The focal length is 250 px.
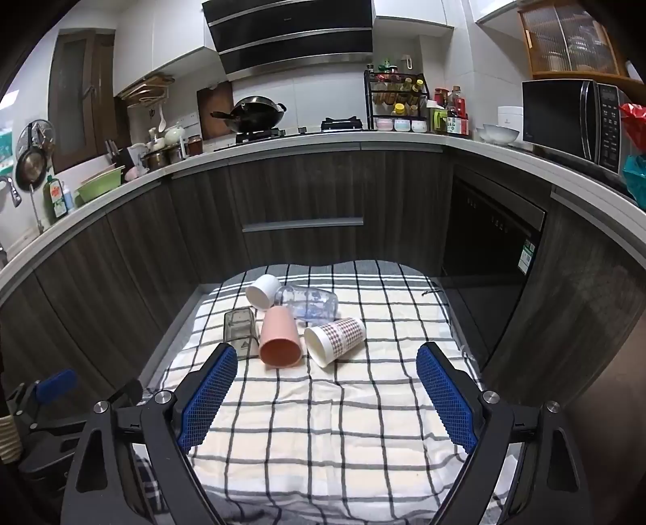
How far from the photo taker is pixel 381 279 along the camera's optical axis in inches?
24.20

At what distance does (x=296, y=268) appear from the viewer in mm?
691

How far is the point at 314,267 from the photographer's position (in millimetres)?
687

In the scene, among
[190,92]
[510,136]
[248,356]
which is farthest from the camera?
[190,92]

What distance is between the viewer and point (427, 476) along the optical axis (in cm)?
23.0

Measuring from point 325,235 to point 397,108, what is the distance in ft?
2.624

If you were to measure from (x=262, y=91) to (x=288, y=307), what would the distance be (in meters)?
1.470

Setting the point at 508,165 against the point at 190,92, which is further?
the point at 190,92

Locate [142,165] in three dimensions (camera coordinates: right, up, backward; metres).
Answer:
(-1.220, 0.739, -1.183)

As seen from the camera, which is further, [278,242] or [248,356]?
[278,242]

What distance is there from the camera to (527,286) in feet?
1.576

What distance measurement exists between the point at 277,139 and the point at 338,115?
0.644 m

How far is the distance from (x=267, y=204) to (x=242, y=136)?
17.63 inches

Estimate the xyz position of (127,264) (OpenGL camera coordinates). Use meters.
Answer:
(-0.840, 0.055, -0.799)

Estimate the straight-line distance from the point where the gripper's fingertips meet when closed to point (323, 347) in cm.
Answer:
26.0

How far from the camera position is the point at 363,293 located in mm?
573

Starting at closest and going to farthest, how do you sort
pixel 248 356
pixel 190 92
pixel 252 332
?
pixel 248 356 → pixel 252 332 → pixel 190 92

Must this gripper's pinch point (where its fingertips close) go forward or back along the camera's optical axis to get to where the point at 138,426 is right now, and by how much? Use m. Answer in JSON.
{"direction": "back", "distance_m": 0.074}

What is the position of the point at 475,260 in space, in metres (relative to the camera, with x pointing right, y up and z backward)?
(0.543, 0.064, -0.794)

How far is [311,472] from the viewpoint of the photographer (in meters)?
0.257

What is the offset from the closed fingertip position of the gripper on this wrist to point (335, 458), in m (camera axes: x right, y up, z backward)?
(0.010, -0.210, -0.144)

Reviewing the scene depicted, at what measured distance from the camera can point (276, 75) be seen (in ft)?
3.770

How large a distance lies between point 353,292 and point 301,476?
0.415 metres

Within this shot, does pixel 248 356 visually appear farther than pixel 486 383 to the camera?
No

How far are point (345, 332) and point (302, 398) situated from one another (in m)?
0.129

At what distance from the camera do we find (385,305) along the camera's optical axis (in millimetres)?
532

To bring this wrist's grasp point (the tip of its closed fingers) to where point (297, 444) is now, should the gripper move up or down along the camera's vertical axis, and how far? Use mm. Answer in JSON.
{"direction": "down", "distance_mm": 201}
